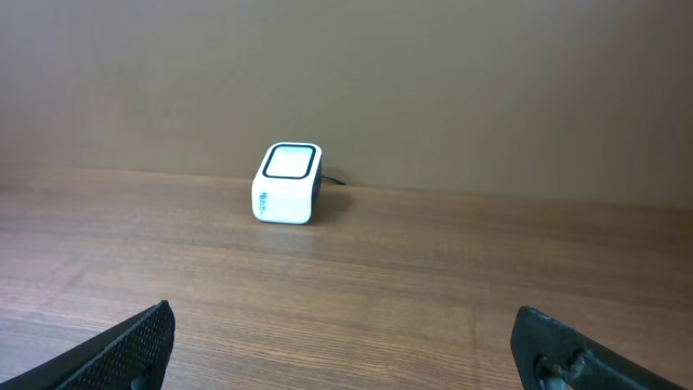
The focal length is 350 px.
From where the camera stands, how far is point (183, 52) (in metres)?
0.60

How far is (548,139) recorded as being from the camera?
553mm

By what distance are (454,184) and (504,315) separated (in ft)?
0.98

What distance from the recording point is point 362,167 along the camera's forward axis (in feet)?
2.06

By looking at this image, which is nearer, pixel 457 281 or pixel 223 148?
pixel 457 281

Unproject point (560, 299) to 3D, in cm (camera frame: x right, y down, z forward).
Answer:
(23.0, 11.2, 36.9)

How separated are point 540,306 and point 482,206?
227 mm

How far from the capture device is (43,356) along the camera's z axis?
30.3cm

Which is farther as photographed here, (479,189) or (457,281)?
(479,189)

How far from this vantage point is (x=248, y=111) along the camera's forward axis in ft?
2.04

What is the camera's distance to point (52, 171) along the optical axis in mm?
713

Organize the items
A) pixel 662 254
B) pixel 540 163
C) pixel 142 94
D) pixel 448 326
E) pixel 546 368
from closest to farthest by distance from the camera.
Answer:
pixel 546 368 < pixel 448 326 < pixel 662 254 < pixel 540 163 < pixel 142 94

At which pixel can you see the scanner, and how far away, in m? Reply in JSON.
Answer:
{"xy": [288, 183], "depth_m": 0.502}

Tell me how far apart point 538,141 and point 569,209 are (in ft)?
0.39

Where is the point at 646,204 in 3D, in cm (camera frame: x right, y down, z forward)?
(49.5, 1.7, 56.7)

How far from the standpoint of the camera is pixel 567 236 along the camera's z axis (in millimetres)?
483

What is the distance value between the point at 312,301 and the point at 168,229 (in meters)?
0.27

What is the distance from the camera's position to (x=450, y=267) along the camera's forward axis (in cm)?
42.1
